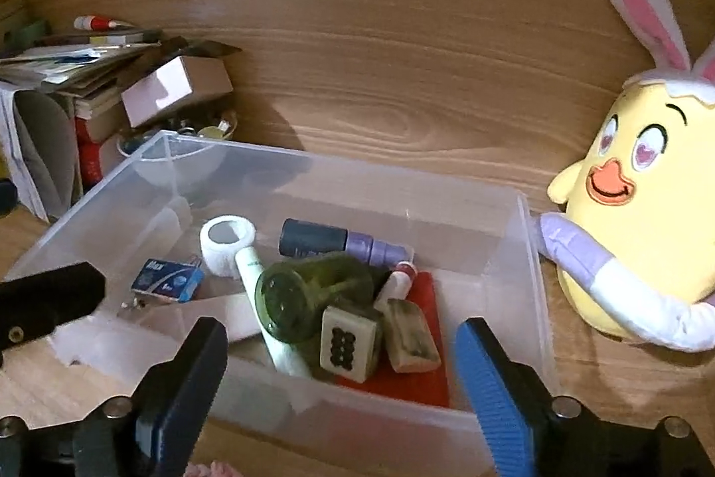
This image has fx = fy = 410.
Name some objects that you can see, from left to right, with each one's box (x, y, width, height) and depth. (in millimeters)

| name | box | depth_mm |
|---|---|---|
| white box | [122, 56, 110, 72] | 291 |
| white tape roll | [200, 215, 56, 64] | 275 |
| white tube | [236, 246, 75, 132] | 204 |
| green glass bottle | [255, 252, 119, 92] | 192 |
| purple bottle | [279, 219, 135, 49] | 272 |
| wooden dice | [319, 306, 62, 77] | 179 |

